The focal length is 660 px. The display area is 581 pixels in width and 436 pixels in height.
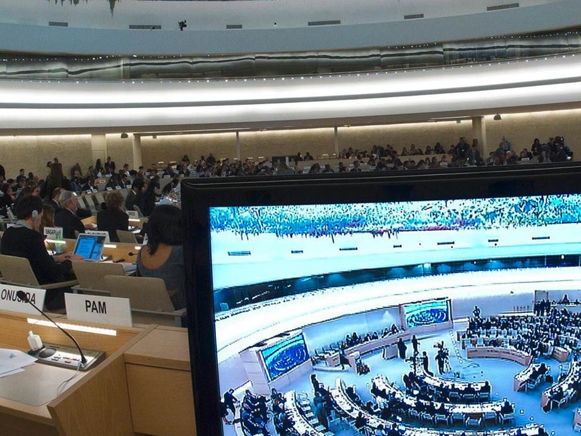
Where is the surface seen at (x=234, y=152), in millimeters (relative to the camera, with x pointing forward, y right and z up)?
(24221, -1965, 2352)

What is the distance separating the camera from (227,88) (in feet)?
69.1

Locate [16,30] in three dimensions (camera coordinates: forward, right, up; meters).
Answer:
(18.50, -7.28, 5.00)

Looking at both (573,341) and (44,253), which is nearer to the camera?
(573,341)

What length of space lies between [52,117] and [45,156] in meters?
2.37

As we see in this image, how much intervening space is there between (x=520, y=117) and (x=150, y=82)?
1236cm

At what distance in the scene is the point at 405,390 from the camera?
4.58 feet

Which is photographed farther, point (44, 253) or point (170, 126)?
point (170, 126)

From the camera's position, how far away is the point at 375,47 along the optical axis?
20579mm

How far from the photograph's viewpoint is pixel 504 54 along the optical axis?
19.5 meters

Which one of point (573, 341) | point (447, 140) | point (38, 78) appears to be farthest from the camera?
point (447, 140)

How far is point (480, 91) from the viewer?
67.2 feet

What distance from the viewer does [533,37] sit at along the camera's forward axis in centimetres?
1919

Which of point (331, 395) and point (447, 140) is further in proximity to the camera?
point (447, 140)

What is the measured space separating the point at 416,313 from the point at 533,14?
20.1 m

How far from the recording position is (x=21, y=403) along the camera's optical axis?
228cm

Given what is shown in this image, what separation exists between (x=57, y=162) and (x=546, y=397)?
16466 mm

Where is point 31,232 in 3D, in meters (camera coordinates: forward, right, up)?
(5.26, -1.98, -0.12)

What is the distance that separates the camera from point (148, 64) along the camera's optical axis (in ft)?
66.7

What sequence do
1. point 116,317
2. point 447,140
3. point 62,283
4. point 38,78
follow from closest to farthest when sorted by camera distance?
point 116,317 → point 62,283 → point 38,78 → point 447,140

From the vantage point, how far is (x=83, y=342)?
272cm

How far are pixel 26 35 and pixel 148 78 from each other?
342cm

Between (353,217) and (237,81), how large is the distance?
65.9 ft
